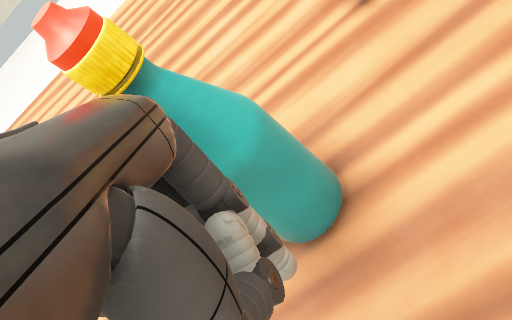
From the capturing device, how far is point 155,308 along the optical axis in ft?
0.25

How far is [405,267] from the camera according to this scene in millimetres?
215

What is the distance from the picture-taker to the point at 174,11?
0.56m

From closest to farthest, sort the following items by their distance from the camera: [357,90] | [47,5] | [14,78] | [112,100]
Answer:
[112,100], [47,5], [357,90], [14,78]

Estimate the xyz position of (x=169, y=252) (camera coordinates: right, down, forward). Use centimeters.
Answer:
(-1.6, 1.7, 7.6)

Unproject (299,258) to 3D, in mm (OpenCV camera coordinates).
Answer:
(27, 62, 258)

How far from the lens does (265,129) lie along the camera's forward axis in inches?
7.92

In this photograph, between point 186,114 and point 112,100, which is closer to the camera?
point 112,100

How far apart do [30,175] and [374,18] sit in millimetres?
302

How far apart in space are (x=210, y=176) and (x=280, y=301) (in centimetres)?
4.2

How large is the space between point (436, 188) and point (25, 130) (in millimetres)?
204

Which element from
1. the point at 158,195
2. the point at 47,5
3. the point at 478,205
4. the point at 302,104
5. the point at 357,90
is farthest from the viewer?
the point at 302,104

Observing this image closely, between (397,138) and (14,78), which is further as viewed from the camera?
(14,78)

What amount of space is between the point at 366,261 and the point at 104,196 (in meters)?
0.19

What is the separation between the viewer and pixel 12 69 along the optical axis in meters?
4.75

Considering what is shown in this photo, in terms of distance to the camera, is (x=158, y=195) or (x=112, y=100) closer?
(x=158, y=195)

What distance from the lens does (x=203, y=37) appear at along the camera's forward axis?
47.3 centimetres

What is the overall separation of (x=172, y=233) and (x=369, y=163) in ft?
0.66

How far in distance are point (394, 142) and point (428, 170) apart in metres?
0.03

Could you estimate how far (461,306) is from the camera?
7.54 inches

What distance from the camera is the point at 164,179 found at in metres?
0.14

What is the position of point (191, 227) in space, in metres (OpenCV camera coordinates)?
(-0.013, 0.014, 0.082)

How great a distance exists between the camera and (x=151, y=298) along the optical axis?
0.245 feet
